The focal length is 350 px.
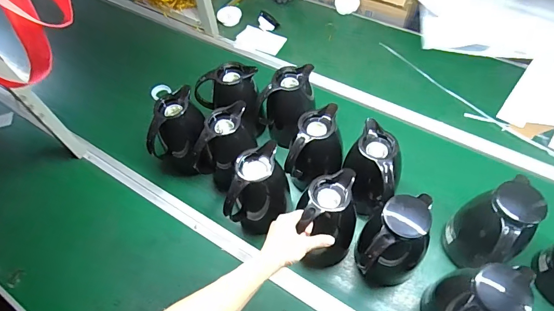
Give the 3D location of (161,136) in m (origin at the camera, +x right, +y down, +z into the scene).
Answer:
(-0.270, -0.044, 0.826)

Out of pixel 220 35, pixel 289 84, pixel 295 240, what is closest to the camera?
pixel 295 240

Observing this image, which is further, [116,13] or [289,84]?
[116,13]

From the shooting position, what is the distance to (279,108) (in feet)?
2.851

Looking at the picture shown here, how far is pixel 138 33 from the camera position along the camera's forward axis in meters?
1.043

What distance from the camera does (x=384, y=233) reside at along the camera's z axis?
595 millimetres

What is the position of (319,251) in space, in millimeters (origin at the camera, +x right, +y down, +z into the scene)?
(91, 208, 759)

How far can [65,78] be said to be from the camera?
3.107ft

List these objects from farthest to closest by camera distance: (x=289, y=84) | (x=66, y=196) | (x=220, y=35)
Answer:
(x=220, y=35) → (x=66, y=196) → (x=289, y=84)

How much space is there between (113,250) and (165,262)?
0.497 ft

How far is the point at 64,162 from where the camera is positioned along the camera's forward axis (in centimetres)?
101.1

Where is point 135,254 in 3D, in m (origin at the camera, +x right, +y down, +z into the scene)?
(-0.338, 0.238, 0.852)

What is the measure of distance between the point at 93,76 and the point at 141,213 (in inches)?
16.45

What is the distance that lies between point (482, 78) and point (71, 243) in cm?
123.0

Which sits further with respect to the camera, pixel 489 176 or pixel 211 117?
pixel 489 176

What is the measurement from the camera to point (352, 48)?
1.168 m

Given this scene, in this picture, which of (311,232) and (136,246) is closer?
(311,232)

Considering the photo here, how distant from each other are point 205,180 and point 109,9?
1.799 feet

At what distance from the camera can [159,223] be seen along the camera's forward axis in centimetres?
88.3

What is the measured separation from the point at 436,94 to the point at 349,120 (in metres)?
0.301

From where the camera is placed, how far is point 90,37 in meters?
0.971

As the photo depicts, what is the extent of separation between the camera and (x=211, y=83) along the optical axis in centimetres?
87.8

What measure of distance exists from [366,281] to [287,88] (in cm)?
45.8
